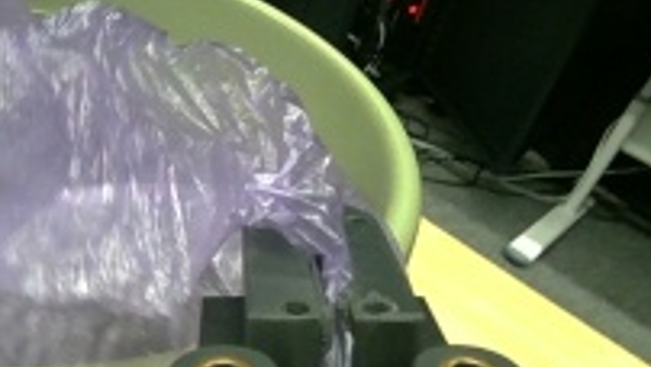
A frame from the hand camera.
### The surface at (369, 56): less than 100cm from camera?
no

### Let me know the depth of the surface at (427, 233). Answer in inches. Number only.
21.3

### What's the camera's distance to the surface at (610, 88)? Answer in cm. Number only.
191.2

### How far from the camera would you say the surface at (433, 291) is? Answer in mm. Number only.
484

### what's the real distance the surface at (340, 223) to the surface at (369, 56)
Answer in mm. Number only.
1928

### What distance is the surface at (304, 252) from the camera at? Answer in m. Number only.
0.094

